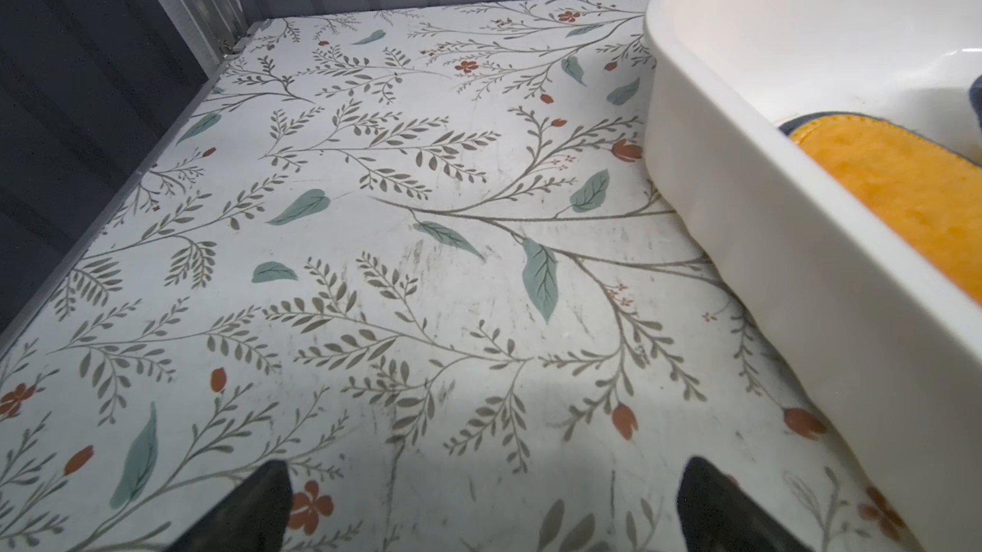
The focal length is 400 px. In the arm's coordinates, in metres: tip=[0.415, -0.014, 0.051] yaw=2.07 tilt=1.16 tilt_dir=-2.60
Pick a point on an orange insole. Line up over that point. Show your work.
Orange insole: pixel (925, 221)
Where the gripper would land: (493, 507)
Error right in the picture ≈ 0.144 m
Error up in the picture ≈ 0.065 m
Picture right, in the arm's axes = (cos(yaw), sin(yaw)) = (cos(2.07), sin(2.07)) = (-0.479, 0.878)
Picture up, in the arm's axes = (-sin(yaw), cos(yaw)) = (-0.878, -0.479)
Move = error right × picture right + error up × picture up = 0.144 × (-0.479, 0.878) + 0.065 × (-0.878, -0.479) = (-0.126, 0.095) m
New position = tip + move = (0.415, -0.014) + (-0.126, 0.095) = (0.289, 0.081) m
Length of the move = √((-0.126)² + 0.095²) = 0.158 m
Lined up before moving (within 0.02 m)? 0.158 ≥ 0.02, so no
